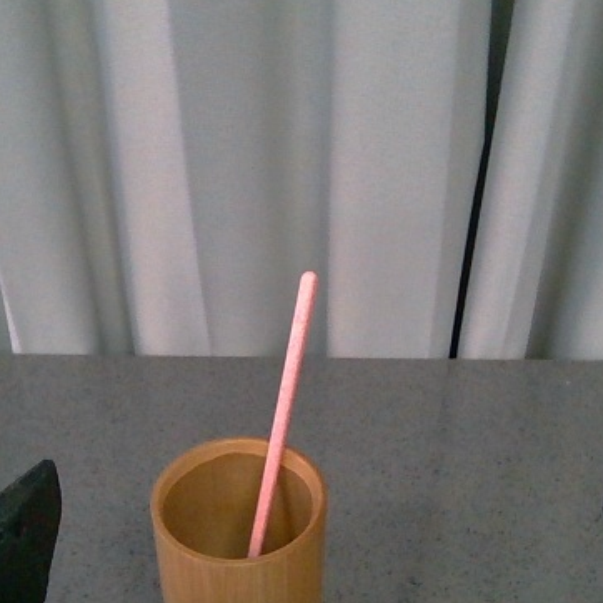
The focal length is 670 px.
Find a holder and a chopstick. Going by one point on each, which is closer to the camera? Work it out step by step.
Holder: at (235, 598), depth ≈ 28.3 cm
Chopstick: at (282, 410), depth ≈ 32.4 cm
Depths: 28.3 < 32.4
Closer to the camera: holder
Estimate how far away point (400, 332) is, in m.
0.639
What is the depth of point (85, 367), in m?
0.643
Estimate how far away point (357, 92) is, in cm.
52.2
